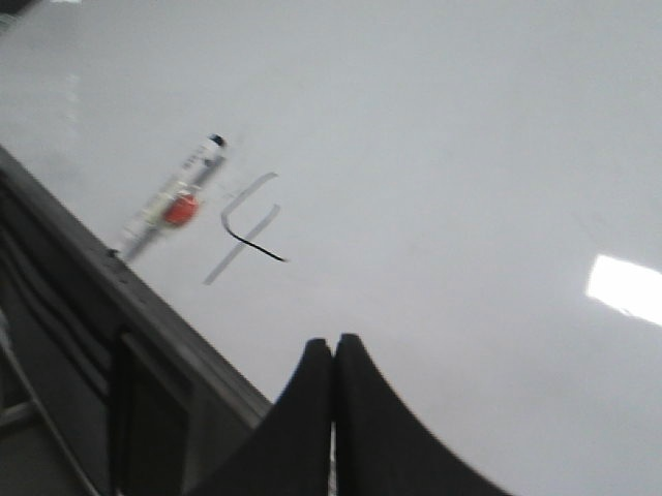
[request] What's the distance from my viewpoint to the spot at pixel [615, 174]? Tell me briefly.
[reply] Estimated at 302 millimetres.
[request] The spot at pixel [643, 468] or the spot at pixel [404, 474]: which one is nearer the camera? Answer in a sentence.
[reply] The spot at pixel [404, 474] is closest.
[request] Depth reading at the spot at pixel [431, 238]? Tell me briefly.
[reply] 324 millimetres from the camera.
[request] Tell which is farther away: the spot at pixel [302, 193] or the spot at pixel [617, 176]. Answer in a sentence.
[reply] I'd go with the spot at pixel [302, 193].
